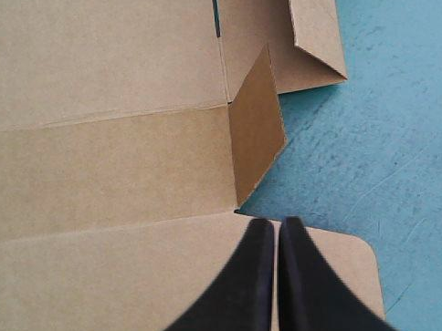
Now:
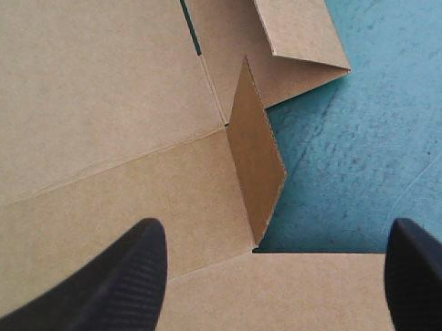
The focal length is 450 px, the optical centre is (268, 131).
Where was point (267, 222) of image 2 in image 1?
[254, 187]
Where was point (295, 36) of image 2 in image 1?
[313, 37]
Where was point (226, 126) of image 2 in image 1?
[229, 103]
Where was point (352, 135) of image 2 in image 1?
[336, 135]
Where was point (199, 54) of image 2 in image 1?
[218, 36]
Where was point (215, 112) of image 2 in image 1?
[221, 89]
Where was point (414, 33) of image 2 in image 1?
[404, 61]
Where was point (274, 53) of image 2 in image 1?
[296, 43]
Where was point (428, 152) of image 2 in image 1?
[395, 163]
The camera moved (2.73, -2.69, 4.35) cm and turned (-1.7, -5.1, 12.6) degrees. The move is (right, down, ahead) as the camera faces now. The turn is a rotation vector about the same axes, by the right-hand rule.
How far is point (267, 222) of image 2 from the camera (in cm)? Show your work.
Match in image 1: (254, 187)
Lens distortion: small
Corrected for the turn = (254, 187) rotated by (1.7, 5.1, -12.6) degrees = (305, 171)
Disparity in y = 171 - 222 = -51 px
Pixels from centre = 171 - 131 = 40 px
Depth = (focal length * move down - pixels from centre * move ahead) / disparity = (450 * (-2.69) - 40 * 4.35) / (-51) = (-1210.5 - 174) / (-51) = -1384.5 / (-51) = 27.1 cm
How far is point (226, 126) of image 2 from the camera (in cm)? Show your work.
Match in image 1: (229, 103)
Lens distortion: small
Corrected for the turn = (229, 103) rotated by (1.7, 5.1, -12.6) degrees = (262, 95)
Disparity in x = 262 - 226 = 36 px
Pixels from centre = 262 - 268 = -6 px
Depth = (focal length * move right - pixels from centre * move ahead) / disparity = (450 * 2.73 - (-6) * 4.35) / 36 = (1228.5 - (-26.1)) / 36 = 1254.6 / 36 = 34.8 cm
